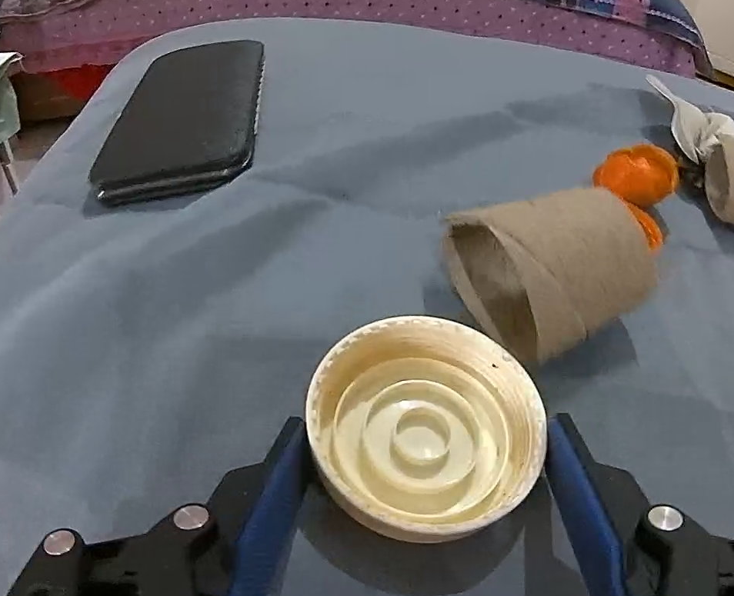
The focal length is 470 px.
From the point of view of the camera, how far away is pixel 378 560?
0.105 metres

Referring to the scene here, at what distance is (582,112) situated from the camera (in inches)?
9.81

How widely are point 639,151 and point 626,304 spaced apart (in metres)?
0.105

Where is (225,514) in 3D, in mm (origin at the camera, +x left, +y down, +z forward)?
(26, 38, 75)

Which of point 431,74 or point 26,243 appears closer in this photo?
point 26,243

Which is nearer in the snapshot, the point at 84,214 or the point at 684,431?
the point at 684,431

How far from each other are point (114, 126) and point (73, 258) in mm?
90

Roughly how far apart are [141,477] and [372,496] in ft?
0.217

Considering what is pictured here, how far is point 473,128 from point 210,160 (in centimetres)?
13.0

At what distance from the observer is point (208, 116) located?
21.9 cm

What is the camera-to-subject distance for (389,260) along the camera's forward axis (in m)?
0.172

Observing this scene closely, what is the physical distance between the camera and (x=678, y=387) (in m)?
0.136

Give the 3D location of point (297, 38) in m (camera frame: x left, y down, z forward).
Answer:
(0.057, -0.193, 0.316)

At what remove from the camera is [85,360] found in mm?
136

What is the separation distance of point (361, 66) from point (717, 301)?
24.7 centimetres

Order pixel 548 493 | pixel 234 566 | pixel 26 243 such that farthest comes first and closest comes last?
1. pixel 26 243
2. pixel 548 493
3. pixel 234 566

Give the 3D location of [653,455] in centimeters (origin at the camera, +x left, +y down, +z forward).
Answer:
(-8.6, 4.8, 12.0)

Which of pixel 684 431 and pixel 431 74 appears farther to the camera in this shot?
pixel 431 74

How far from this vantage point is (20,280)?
164 mm

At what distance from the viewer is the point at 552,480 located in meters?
0.099

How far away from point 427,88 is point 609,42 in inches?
38.22

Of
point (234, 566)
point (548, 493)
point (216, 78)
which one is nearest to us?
point (234, 566)

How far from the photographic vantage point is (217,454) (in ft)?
0.400
